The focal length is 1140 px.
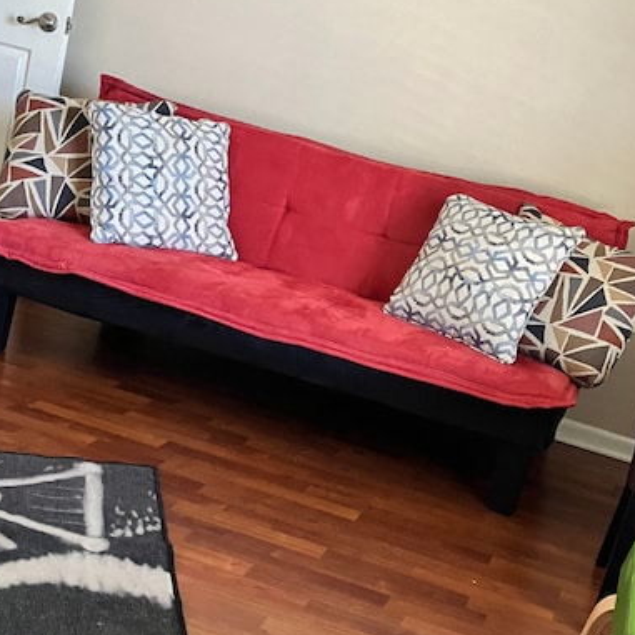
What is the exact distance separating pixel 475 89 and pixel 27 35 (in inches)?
61.9

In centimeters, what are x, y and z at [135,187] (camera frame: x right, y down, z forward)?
(-54, -39, 345)

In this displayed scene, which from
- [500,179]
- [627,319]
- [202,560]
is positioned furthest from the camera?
[500,179]

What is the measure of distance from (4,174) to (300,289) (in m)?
1.01

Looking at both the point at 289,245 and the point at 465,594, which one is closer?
the point at 465,594

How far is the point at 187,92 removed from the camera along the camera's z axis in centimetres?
415

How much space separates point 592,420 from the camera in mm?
3916

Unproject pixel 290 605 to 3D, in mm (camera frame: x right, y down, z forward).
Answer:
(-53, 581, 2315)

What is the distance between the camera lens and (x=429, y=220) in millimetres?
3632

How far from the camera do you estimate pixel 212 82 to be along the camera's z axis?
4.11m

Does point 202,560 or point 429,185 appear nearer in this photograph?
point 202,560

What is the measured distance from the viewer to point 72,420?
9.97 feet

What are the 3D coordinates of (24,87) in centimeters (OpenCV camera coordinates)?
(-103, -81, 410)

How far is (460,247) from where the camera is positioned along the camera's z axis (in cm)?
332

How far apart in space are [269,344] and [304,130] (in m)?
1.15

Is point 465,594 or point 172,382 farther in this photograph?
point 172,382

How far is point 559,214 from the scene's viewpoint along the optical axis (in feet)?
11.6

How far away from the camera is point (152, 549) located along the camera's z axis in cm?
239

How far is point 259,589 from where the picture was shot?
2355 millimetres

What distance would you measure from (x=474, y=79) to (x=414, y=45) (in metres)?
0.24

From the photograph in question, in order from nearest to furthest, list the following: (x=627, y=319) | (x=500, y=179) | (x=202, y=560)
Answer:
(x=202, y=560), (x=627, y=319), (x=500, y=179)

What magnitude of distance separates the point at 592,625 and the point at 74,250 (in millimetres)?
1969

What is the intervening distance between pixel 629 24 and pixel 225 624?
2468 mm
